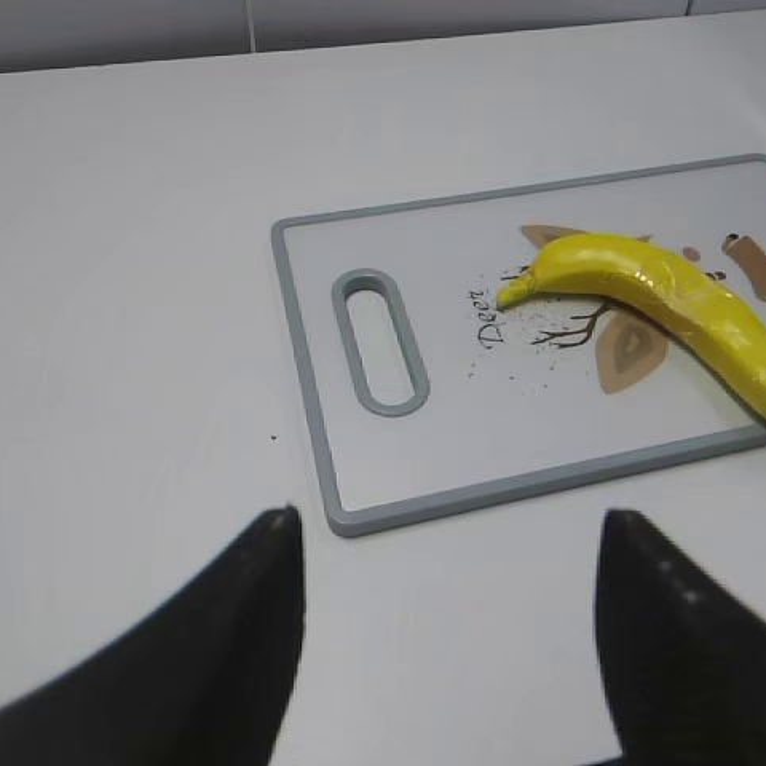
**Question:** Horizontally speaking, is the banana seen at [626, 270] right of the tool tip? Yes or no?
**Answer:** Yes

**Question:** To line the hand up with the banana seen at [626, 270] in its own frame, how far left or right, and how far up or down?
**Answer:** 4.1in to the right, then 1.4in down

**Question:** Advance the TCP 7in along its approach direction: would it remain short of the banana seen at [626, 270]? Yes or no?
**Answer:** Yes

